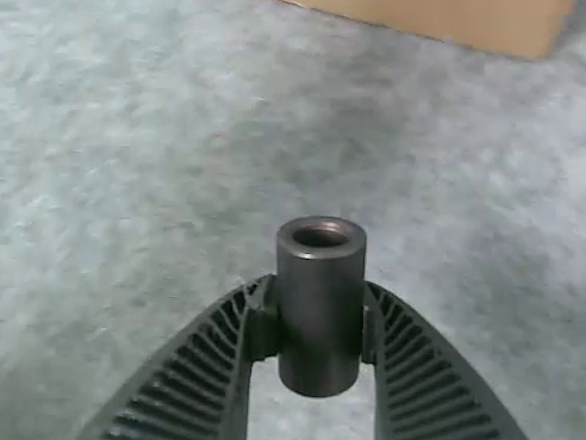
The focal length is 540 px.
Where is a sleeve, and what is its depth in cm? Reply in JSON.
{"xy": [319, 301], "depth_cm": 11.1}
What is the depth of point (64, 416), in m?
0.217
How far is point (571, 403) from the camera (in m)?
0.198
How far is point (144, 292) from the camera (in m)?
0.232
